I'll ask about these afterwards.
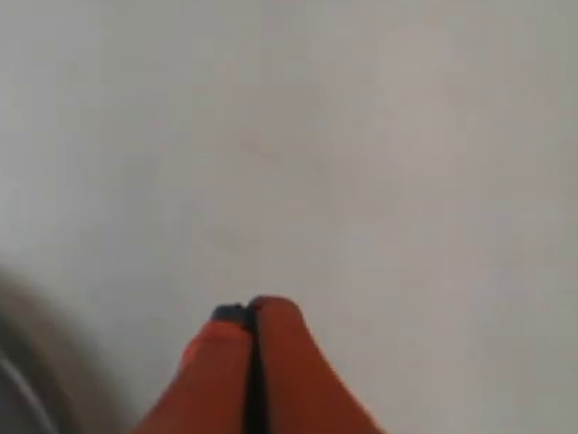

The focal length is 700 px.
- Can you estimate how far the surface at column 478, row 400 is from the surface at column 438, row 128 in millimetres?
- It's about 96 mm.
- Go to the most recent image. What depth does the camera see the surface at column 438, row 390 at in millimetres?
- Around 257 mm.
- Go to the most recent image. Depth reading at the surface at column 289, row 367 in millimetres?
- 94 mm from the camera.
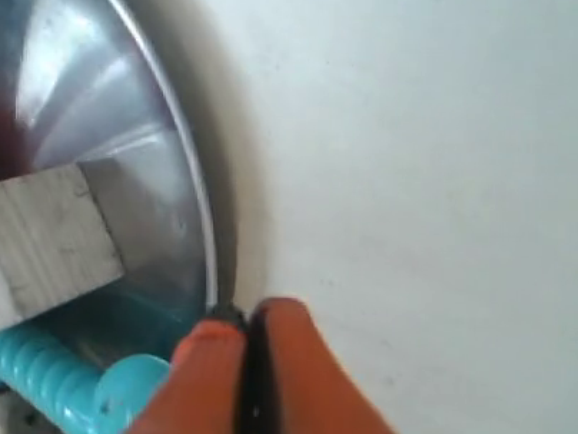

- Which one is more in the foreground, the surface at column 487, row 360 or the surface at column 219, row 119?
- the surface at column 487, row 360
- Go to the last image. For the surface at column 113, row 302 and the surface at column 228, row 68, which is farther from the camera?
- That's the surface at column 113, row 302.
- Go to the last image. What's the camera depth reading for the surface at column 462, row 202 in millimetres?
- Estimated at 204 mm.
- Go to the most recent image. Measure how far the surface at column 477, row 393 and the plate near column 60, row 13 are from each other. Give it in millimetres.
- 197 mm
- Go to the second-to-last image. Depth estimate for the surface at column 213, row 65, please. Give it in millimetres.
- It's about 254 mm away.
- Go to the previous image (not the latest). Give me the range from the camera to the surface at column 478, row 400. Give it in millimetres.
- The depth is 257 mm.
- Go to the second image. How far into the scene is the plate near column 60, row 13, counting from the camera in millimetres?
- The camera is 260 mm from the plate near column 60, row 13.
